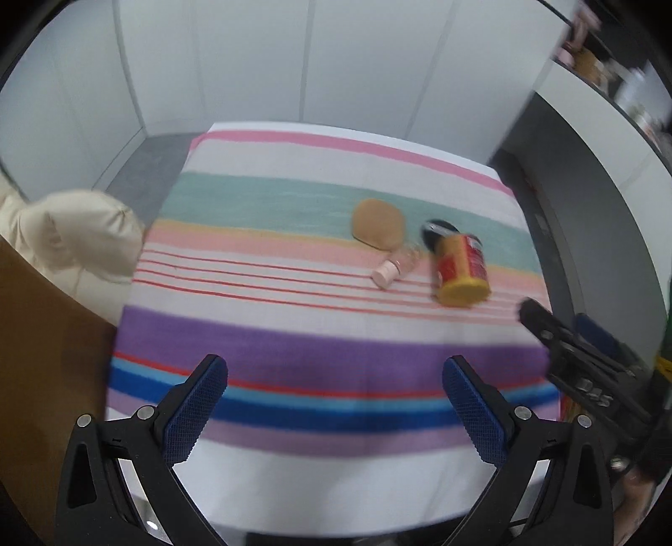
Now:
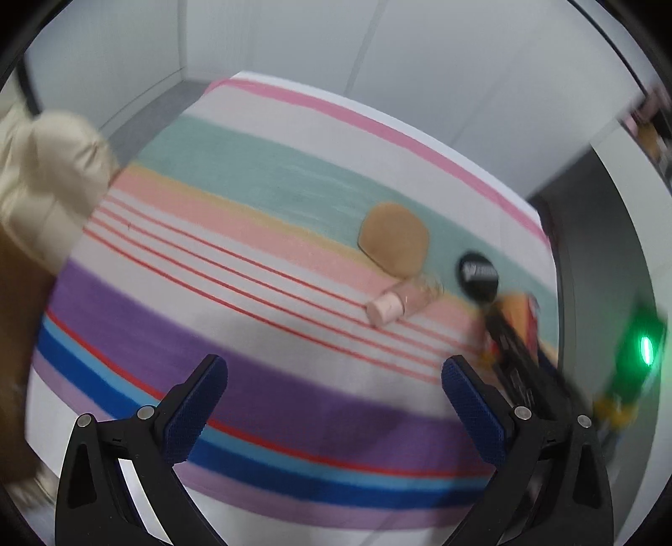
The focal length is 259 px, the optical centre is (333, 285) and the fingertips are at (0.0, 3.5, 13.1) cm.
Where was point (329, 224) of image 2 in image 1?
[328, 227]
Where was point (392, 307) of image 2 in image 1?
[390, 271]
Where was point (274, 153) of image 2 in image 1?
[271, 186]
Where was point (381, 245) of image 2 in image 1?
[369, 232]
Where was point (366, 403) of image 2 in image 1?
[391, 343]
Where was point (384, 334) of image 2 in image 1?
[390, 292]
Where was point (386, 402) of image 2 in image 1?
[406, 340]
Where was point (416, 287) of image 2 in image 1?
[403, 254]
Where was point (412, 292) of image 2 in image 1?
[402, 258]
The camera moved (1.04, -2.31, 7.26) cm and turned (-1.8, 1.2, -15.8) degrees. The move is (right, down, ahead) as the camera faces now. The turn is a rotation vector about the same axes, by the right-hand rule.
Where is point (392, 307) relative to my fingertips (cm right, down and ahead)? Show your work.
Match in image 1: (390, 271)
Lens distortion: small
With the camera's turn undone = (390, 271) rotated by (1.8, -1.2, 15.8) degrees = (387, 278)
Parallax in y = 278 - 307 = -29 px
Pixels from centre = 278 - 285 = -7 px
Depth = (focal length * move down - pixels from centre * move ahead) / parallax = (259 * (-2.31) - (-7) * 7.26) / (-29) = (-598.29 - (-50.82)) / (-29) = -547.47 / (-29) = 18.9 cm
Right of the camera = (x - centre x) * depth / focal length = (392 - 333) * 18.9 / 259 = 4.3 cm
Down from the camera = (y - centre y) * depth / focal length = (307 - 285) * 18.9 / 259 = 1.6 cm
From the fingertips = (right, down, depth) - fingertips = (4.3, 1.6, 18.9) - (0.0, 3.5, 13.1) = (4.3, -1.9, 5.8) cm
Between the fingers? no
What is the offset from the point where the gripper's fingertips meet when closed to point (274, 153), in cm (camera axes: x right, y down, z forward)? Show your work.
Match in image 1: (271, 186)
Lens distortion: too large to triangulate
Estimated depth ~ 22.5 cm
Right of the camera ~ -5.8 cm
Down from the camera ~ -12.9 cm
From the fingertips = (right, down, depth) - fingertips = (-5.8, -12.9, 22.5) - (0.0, 3.5, 13.1) = (-5.8, -16.4, 9.4) cm
Between the fingers? no
